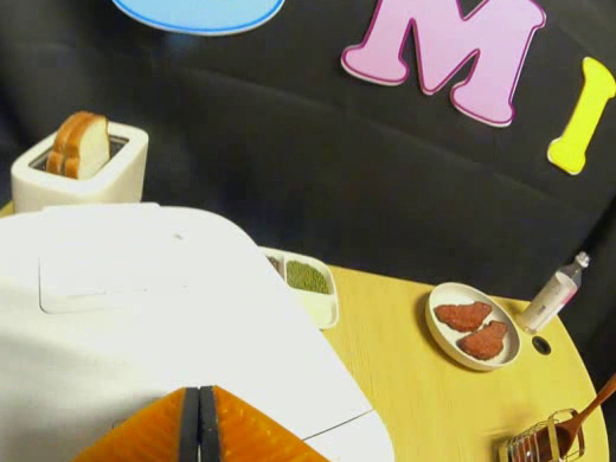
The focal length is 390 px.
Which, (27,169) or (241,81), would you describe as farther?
(241,81)

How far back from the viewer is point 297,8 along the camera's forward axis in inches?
17.52

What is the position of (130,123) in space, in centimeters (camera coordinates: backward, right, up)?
(-50.4, -26.0, 18.7)

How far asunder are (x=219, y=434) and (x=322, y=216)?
570 mm

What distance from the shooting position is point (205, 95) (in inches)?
19.68

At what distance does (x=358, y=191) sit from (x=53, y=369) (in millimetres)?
569

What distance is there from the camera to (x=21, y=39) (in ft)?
1.214

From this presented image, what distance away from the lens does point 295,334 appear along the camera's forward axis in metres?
0.210

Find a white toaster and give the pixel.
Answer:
(76, 190)

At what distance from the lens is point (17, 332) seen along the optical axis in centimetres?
14.3

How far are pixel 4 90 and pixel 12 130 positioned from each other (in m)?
0.082

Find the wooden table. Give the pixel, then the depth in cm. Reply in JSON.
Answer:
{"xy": [450, 423], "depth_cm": 43.9}

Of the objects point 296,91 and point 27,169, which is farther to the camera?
point 296,91

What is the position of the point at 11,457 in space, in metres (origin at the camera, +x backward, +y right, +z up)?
(-0.092, -0.109, -0.111)

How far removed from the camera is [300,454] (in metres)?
0.096

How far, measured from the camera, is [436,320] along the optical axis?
2.058 ft

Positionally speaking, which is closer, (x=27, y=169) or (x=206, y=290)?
(x=206, y=290)

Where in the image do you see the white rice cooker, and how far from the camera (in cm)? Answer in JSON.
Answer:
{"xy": [130, 339], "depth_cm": 17.0}

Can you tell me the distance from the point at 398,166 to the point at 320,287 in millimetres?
263

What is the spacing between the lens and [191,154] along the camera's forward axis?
1.808ft
